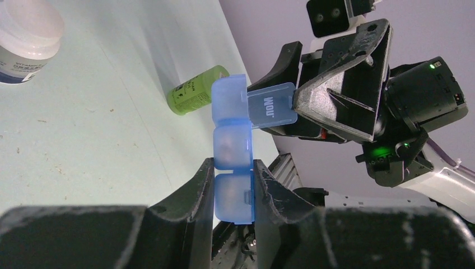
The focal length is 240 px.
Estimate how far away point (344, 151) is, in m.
0.748
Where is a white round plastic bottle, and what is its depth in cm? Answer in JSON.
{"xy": [32, 23], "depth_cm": 19.0}
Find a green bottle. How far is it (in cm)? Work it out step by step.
Location: (189, 97)
Edges: (192, 78), (207, 104)
Size in pixels = √((207 − 192)² + (104 − 78)²) = 30 px
Physical size ≈ 4.7 cm
Depth = focal length × physical size / size in pixels = 240 × 4.7 / 30 = 37.6 cm
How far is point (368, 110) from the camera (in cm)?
18.3
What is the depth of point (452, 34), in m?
0.557
